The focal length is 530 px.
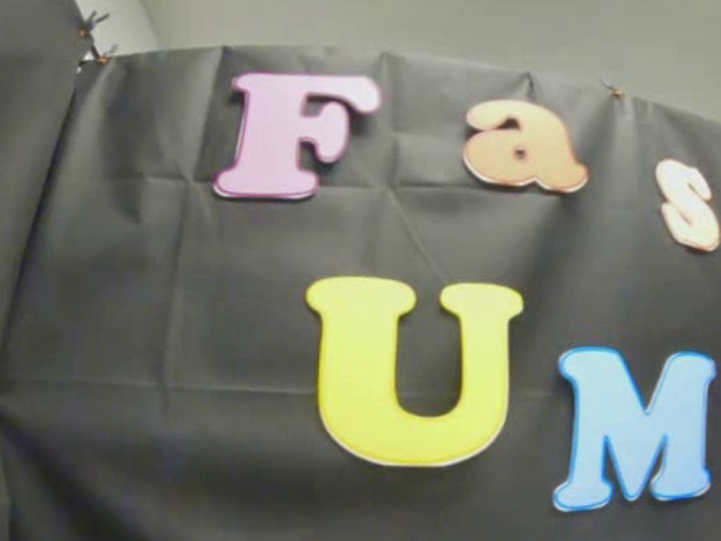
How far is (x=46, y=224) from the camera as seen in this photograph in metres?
0.81

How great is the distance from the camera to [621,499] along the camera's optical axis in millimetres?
768

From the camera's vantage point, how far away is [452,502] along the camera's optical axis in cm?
73.6

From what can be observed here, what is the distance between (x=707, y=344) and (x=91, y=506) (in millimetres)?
1216

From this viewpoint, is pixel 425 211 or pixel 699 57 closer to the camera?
pixel 425 211

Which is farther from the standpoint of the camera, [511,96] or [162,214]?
[511,96]

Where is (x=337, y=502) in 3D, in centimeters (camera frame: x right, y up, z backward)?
(-3.3, -39.6, -70.9)

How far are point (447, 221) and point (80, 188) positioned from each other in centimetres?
68.7

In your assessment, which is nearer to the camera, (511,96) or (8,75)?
(8,75)

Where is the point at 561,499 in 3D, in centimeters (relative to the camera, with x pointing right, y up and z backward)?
(35.3, -42.6, -75.7)

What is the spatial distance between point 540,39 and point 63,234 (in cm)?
232.1

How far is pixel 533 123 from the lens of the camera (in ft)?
3.50

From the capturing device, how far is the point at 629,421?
0.82m

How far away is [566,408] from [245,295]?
0.60 m

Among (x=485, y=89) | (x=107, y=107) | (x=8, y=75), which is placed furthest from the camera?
(x=485, y=89)

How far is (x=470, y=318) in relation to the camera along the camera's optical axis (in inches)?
34.29

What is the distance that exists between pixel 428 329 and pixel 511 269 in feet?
0.69

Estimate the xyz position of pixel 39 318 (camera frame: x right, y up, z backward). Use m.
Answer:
(-0.539, -0.065, -0.755)

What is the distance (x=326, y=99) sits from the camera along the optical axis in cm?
106.3

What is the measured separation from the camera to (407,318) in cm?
86.7

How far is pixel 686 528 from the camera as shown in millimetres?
745

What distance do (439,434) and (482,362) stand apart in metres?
0.16

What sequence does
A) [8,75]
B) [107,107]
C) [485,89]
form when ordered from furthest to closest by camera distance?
[485,89]
[107,107]
[8,75]
